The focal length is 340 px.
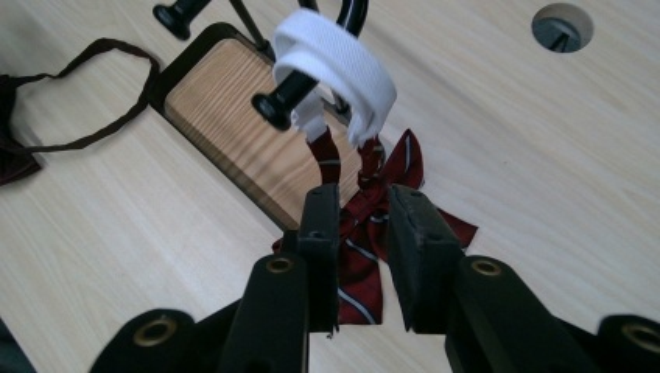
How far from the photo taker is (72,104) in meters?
0.332

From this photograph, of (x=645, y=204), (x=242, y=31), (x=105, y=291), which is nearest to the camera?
(x=645, y=204)

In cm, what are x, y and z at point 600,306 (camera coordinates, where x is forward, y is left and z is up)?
(24.3, -19.6, -8.7)

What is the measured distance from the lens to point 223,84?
30.6 centimetres

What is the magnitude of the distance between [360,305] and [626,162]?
0.234m

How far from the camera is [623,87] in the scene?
0.898 ft

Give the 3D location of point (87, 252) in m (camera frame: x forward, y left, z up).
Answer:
(0.298, 0.214, -0.059)

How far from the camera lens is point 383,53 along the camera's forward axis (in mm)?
305

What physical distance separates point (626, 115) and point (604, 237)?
101 mm

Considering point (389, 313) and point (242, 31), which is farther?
point (242, 31)

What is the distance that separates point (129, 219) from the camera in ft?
0.984

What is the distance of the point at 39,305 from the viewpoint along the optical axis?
0.961ft

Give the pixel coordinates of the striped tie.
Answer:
(405,163)

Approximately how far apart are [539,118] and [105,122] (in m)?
0.391

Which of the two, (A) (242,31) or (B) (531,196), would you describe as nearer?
(B) (531,196)

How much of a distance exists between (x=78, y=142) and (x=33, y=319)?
158 mm

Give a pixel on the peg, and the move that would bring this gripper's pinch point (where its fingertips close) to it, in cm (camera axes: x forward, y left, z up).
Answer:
[280, 106], offset (-1.7, 2.2, 2.9)

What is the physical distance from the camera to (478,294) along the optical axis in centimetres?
6.2

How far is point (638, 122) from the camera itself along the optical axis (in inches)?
10.49
